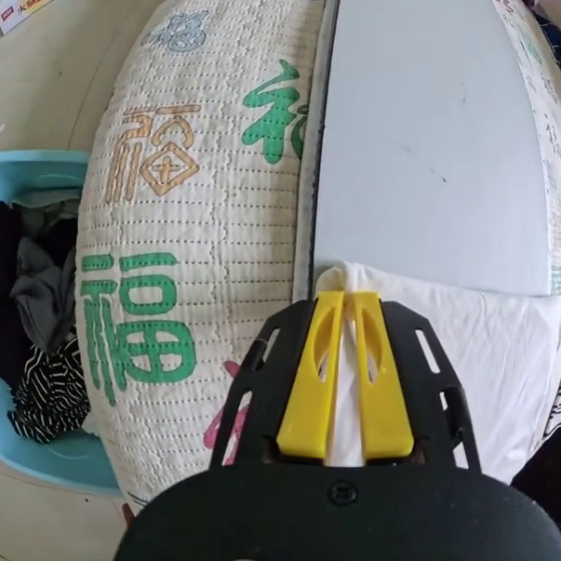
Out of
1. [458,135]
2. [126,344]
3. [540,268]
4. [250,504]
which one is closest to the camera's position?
[250,504]

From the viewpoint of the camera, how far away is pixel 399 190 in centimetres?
19.7

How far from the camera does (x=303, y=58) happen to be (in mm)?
194

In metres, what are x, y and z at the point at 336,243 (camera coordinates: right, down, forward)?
(0.040, -0.027, 0.184)

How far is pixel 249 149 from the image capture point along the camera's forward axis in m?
0.19

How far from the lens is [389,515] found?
36mm

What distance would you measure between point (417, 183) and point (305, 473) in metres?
0.23

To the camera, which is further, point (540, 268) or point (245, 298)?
point (540, 268)

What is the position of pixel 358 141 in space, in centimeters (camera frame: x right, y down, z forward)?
(5.7, -11.2, 18.5)

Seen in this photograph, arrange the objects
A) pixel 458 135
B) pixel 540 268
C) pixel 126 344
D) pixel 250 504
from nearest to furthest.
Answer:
pixel 250 504
pixel 126 344
pixel 458 135
pixel 540 268

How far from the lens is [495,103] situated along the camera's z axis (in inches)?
9.76

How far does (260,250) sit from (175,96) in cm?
14.7

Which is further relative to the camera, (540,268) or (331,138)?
(540,268)

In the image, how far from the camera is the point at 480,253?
0.755 ft

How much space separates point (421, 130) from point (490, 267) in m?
0.18

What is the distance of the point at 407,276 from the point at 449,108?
0.21 m

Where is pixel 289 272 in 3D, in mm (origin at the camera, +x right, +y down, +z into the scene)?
(7, -6, 195)

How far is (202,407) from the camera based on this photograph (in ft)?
0.59

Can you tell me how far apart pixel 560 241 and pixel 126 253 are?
2.388 feet

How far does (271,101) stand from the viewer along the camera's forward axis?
18.9 cm

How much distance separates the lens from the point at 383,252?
0.639 feet

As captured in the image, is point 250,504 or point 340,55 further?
point 340,55

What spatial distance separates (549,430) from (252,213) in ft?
2.97
